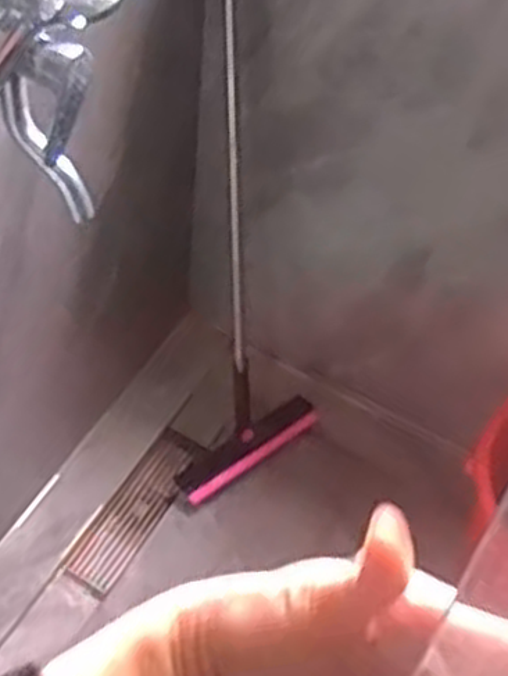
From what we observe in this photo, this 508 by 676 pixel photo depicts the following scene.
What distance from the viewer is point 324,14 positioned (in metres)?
1.180

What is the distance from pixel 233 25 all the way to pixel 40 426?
0.610 m

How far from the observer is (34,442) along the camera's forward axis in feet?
4.590

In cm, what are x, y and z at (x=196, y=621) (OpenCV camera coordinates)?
(-2.0, 9.6, 35.6)

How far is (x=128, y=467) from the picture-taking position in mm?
1533

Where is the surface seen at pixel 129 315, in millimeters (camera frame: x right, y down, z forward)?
(-190, -35, 1523)

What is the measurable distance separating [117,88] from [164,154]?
0.631ft

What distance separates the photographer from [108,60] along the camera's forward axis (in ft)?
3.643

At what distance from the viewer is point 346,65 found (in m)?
1.211

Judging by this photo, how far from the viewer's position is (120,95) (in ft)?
3.859

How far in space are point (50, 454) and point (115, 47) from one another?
24.63 inches

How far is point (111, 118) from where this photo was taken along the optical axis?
119.1 centimetres

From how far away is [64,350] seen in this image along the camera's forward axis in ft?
4.518

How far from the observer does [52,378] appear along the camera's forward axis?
137.5 centimetres

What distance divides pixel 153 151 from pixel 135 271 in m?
0.223

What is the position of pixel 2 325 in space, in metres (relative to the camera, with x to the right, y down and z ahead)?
(-0.298, -0.015, 1.176)

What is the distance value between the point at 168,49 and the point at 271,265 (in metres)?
0.416

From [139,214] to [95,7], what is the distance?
0.574 metres
